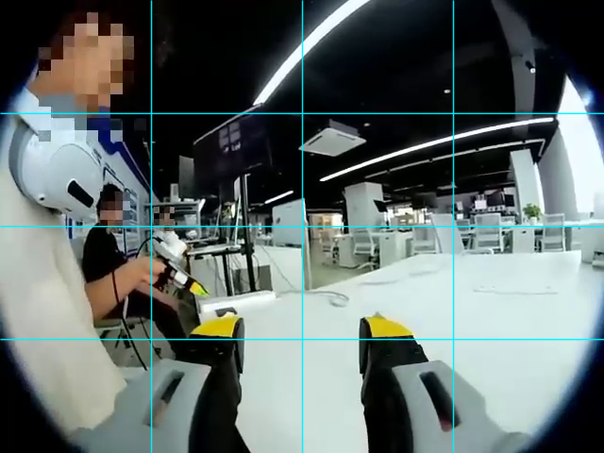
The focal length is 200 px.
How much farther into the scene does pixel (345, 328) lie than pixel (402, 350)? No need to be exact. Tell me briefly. Seen from the camera, pixel (345, 328) lies further off than pixel (402, 350) by about 28cm.
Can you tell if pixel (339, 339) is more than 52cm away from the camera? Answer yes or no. no
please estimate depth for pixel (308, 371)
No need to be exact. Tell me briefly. Pixel (308, 371) is at a depth of 22cm.
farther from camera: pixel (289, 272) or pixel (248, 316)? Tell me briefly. Of pixel (289, 272) and pixel (248, 316), the camera is farther from pixel (289, 272).
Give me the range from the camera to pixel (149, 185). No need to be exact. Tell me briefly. Measured from the camera, pixel (149, 185) is 413cm away.
